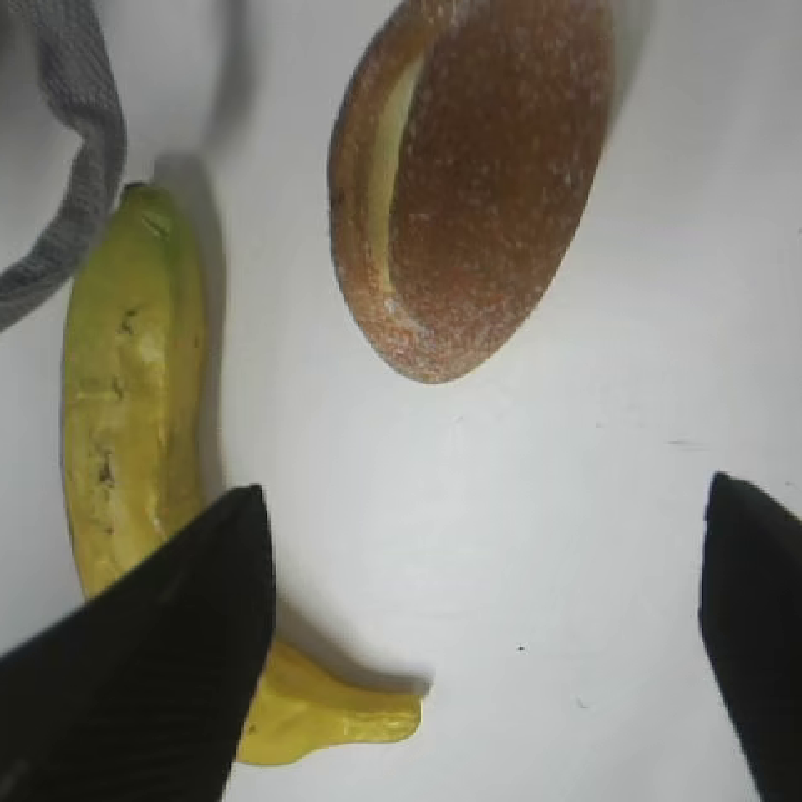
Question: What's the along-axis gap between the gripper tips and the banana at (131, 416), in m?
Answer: 0.128 metres

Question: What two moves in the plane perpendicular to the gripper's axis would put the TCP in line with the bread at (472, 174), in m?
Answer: 0.001 metres left, 0.034 metres up

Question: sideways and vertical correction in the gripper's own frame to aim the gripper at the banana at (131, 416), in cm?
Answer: 10.7 centimetres left, 4.5 centimetres down

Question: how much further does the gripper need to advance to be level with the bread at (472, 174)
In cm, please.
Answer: 10.2 centimetres

